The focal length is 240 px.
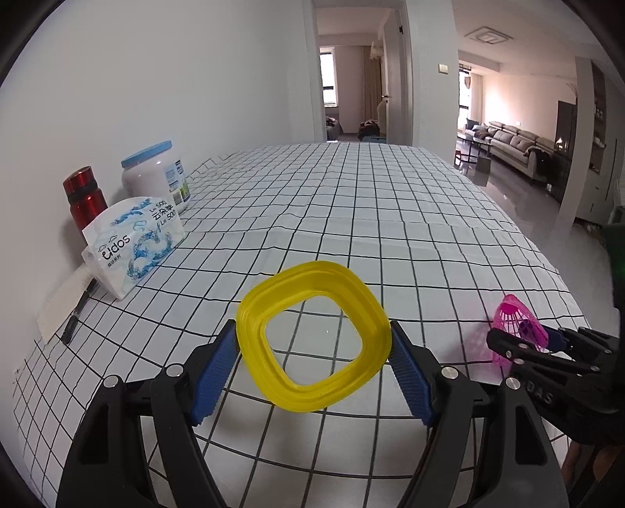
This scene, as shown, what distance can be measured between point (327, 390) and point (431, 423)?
2.19 inches

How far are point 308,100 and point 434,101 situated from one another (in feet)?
3.486

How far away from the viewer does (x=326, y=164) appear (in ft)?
2.013

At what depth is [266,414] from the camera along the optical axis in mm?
150

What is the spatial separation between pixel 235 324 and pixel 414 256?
24.2 cm

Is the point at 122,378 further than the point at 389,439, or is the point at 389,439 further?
the point at 122,378

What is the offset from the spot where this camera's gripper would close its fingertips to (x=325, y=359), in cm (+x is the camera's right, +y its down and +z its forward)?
(1.1, 4.6, 5.6)

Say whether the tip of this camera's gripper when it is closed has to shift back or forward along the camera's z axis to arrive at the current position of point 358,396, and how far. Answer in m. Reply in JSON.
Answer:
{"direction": "forward", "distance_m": 0.027}

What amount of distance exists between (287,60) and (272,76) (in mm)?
429

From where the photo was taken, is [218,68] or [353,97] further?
[353,97]

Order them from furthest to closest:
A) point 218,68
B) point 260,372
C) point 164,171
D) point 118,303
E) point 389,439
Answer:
point 218,68 > point 164,171 > point 118,303 > point 389,439 > point 260,372

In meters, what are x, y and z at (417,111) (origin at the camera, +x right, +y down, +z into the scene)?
(0.873, -1.249, 1.576)

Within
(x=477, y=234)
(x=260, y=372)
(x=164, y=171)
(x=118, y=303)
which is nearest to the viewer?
(x=260, y=372)

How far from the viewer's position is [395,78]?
70.87 inches

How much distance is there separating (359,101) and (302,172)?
5.451 meters

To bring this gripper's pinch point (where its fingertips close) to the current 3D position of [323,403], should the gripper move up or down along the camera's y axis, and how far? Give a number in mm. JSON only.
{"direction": "down", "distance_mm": 32}

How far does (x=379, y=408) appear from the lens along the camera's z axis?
5.80 inches

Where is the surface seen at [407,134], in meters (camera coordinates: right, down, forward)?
(0.863, -1.160, 1.846)

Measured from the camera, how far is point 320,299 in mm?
240

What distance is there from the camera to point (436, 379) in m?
0.071

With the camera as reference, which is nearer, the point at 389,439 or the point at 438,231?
the point at 389,439

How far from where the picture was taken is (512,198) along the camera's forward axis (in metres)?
2.197

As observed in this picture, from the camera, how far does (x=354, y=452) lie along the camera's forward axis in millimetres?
123

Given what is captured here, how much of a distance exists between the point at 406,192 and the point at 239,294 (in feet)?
1.210

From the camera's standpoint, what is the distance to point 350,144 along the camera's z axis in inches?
32.96

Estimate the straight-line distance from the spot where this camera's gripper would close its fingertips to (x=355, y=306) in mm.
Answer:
26

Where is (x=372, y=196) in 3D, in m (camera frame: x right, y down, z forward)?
(0.111, -0.122, 0.428)
